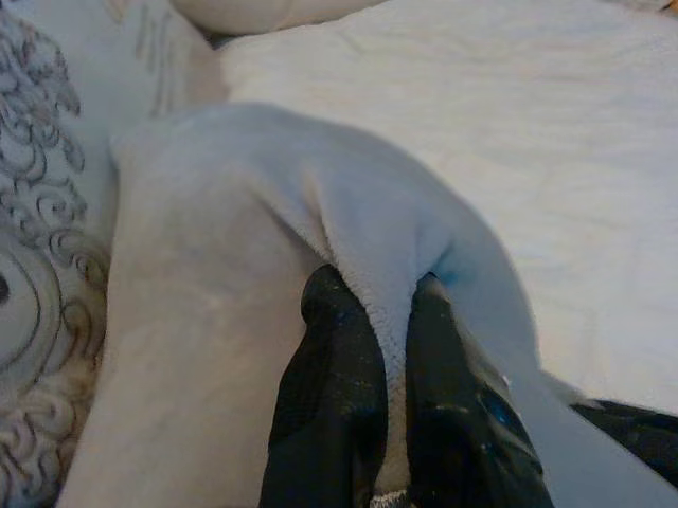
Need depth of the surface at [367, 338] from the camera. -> approximately 69 millimetres
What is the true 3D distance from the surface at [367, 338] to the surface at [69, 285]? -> approximately 188 millimetres
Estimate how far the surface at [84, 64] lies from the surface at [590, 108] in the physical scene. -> approximately 565 millimetres
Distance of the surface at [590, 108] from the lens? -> approximately 550 millimetres
